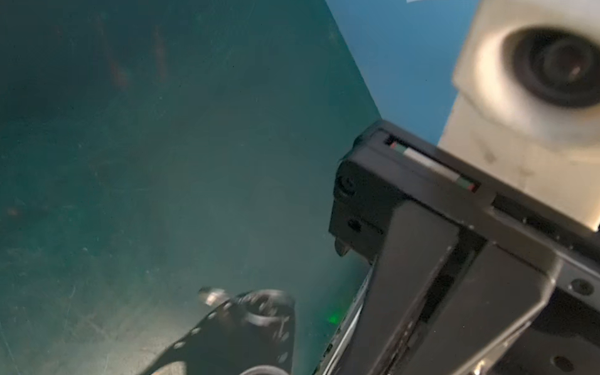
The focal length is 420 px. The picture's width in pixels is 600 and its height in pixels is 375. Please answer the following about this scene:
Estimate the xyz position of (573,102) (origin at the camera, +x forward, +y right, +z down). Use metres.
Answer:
(0.073, 0.047, -0.013)

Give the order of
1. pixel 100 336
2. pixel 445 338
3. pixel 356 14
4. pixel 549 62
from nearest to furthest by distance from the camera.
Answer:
pixel 549 62 → pixel 445 338 → pixel 100 336 → pixel 356 14

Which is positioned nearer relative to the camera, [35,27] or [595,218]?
[595,218]

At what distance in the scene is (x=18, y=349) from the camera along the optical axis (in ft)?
0.87

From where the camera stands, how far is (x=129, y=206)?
13.26 inches

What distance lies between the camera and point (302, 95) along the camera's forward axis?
0.52m

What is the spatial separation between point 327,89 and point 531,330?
0.46 m

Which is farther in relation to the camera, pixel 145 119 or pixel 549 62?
pixel 145 119

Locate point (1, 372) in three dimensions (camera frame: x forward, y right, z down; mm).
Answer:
(256, -187, 109)

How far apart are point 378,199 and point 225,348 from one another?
0.919ft

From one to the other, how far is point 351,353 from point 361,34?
565 millimetres

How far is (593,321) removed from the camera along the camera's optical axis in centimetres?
12.0

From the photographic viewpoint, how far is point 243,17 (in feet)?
1.55

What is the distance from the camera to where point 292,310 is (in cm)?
43.4

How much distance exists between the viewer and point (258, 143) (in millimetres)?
450

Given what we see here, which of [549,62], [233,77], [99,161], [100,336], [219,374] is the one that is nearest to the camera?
[549,62]

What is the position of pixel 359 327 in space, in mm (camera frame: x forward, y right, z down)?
(115, 17, 37)

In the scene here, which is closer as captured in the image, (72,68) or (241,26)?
(72,68)

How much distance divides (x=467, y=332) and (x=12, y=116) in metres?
0.32

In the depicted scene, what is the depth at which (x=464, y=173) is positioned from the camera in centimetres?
13.4

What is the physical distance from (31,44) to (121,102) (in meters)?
0.07

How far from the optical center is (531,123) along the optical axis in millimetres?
80

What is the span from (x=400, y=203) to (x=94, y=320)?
0.857ft
